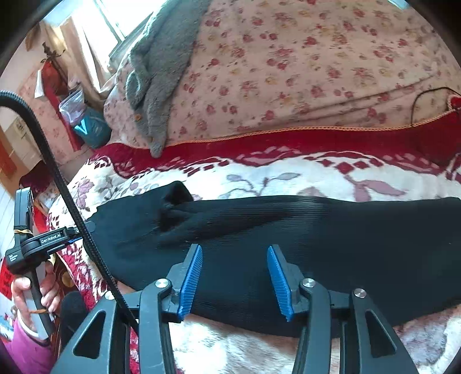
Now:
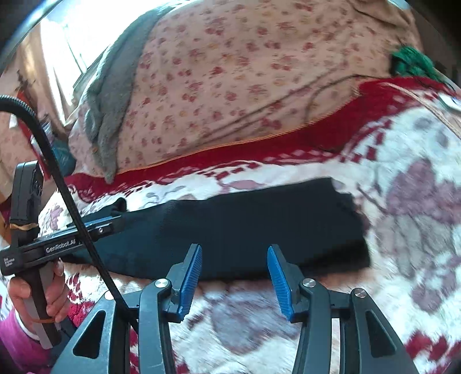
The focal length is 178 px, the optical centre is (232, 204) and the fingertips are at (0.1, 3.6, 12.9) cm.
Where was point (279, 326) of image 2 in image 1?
out of view
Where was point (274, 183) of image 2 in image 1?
[414, 194]
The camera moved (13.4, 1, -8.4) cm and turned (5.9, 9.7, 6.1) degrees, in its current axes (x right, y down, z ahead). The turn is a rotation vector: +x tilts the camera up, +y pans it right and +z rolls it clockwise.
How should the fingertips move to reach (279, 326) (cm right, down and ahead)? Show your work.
In image 1: out of view, so can't triangulate
Depth: about 12.2 cm
Right of the camera: about 4.0 cm
Down from the camera: about 10.5 cm
Offset = (right, down, depth) - fingertips = (4.0, 10.5, 12.2) - (0.1, 3.6, 12.9) = (3.9, 6.9, -0.7) cm
If I closed now, would that point be between the fingertips? no
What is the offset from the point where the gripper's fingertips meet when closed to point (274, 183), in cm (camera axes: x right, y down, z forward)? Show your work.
In image 1: (414, 194)
Lens distortion: too large to triangulate
Depth: about 25.2 cm
Right of the camera: about 6.2 cm
Down from the camera: about -2.9 cm
Offset = (right, down, depth) - fingertips = (6.2, -2.9, 25.2) - (0.1, 3.6, 12.9) = (6.1, -6.5, 12.3) cm
If I closed now, would that point be between the fingertips? no
